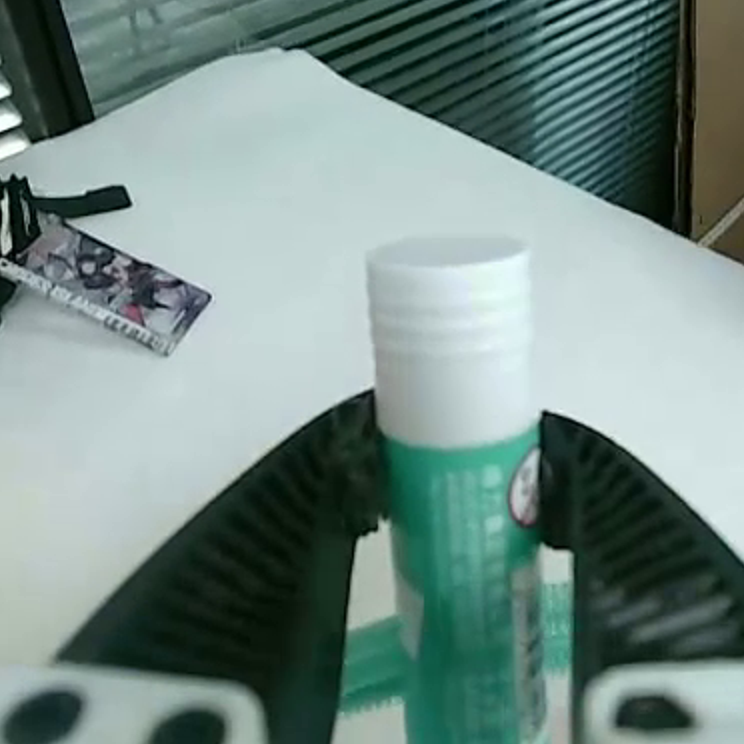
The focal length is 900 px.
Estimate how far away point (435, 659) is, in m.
0.129
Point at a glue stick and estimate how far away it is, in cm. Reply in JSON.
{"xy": [455, 343], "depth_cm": 11.8}
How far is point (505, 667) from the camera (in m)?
0.130
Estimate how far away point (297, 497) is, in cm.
10.6
